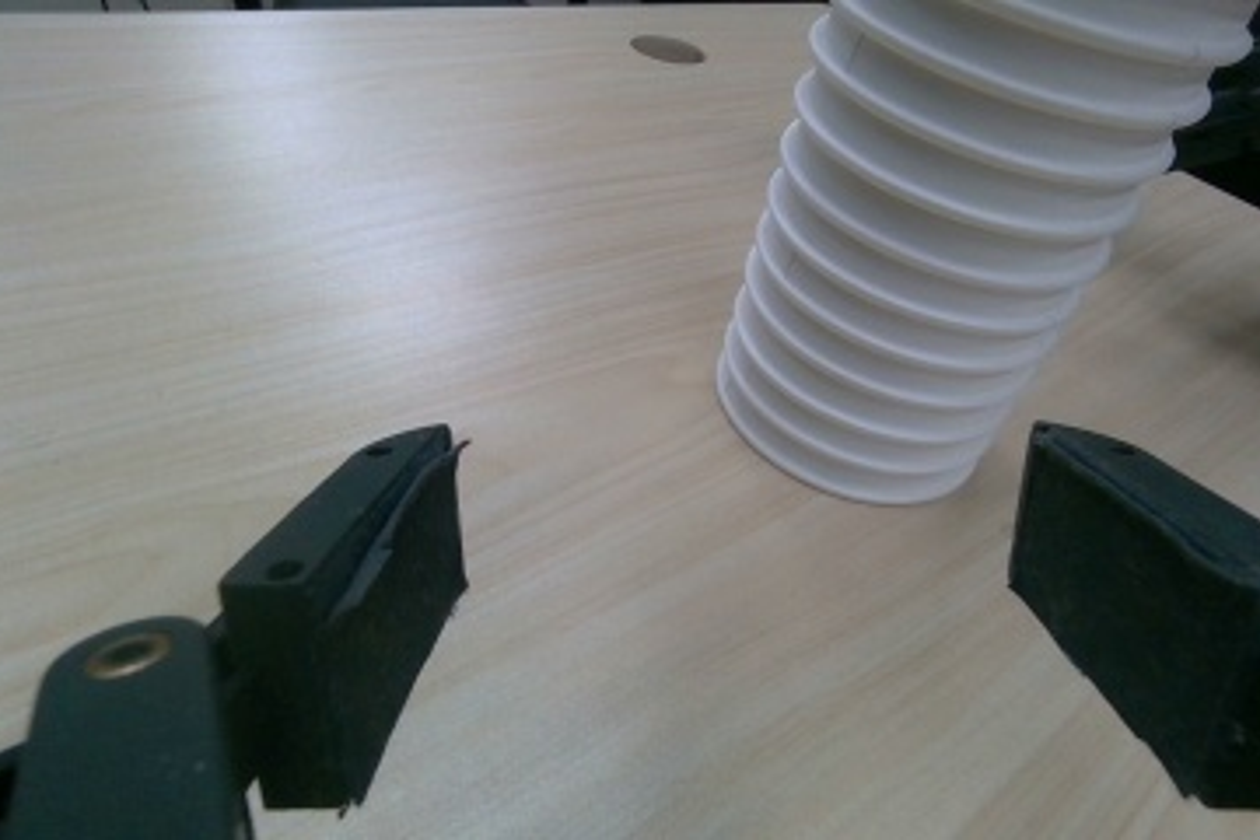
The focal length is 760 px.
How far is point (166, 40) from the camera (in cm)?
35.9
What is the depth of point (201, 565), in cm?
17.0
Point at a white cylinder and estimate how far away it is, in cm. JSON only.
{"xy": [992, 113], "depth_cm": 15.2}
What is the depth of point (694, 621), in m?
0.18
